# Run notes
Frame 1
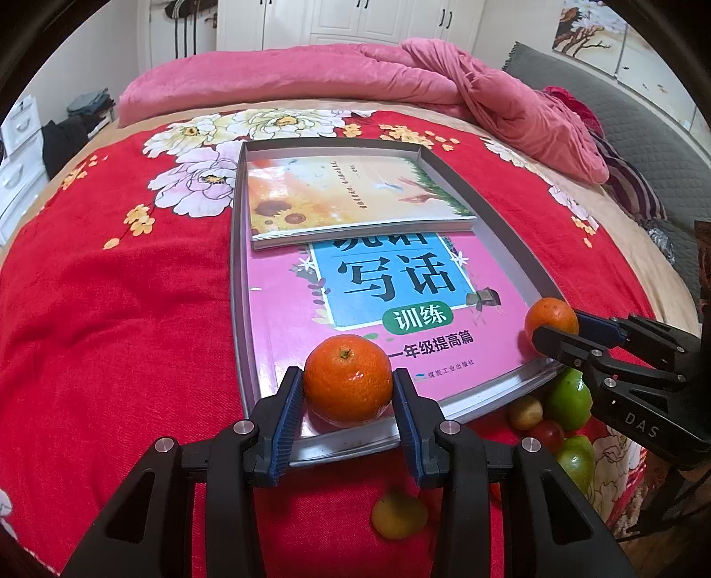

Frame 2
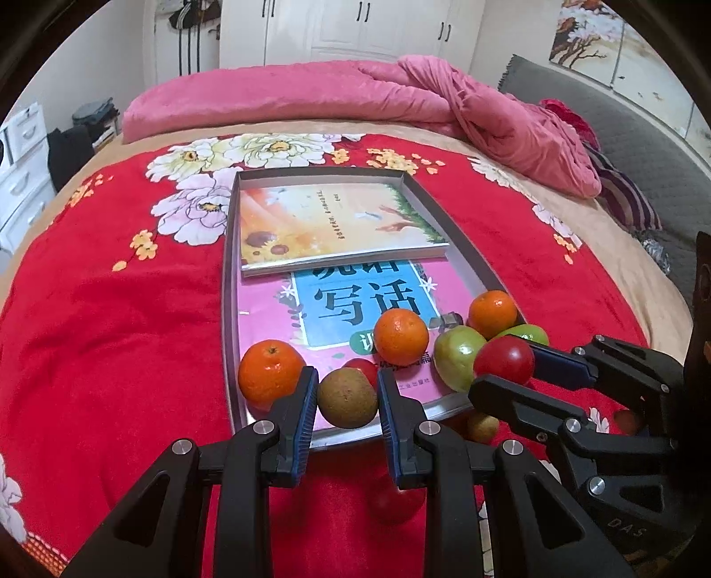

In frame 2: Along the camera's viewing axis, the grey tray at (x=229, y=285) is 19 cm out.
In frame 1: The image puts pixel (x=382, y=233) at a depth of 21 cm.
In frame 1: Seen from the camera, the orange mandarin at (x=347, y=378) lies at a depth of 10 cm.
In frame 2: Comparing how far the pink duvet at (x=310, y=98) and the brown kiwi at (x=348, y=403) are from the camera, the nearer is the brown kiwi.
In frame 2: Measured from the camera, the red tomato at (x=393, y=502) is 12 cm away.
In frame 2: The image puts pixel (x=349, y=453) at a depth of 15 cm.
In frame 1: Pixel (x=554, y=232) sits 28 cm from the camera.
